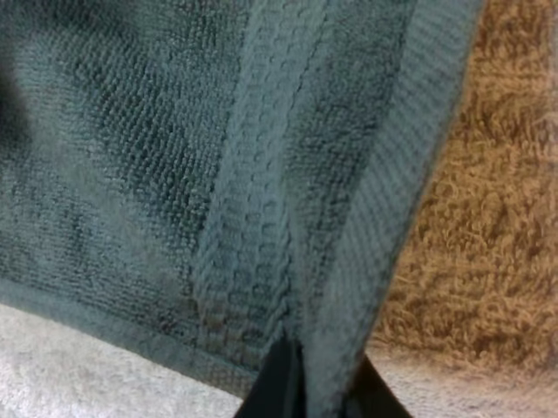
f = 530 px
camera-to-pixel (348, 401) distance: 0.070 m.
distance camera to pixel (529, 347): 0.172 m.
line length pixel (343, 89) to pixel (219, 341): 0.073 m.
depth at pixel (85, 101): 0.154 m.
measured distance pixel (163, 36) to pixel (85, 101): 0.029 m.
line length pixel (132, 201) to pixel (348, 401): 0.101 m.
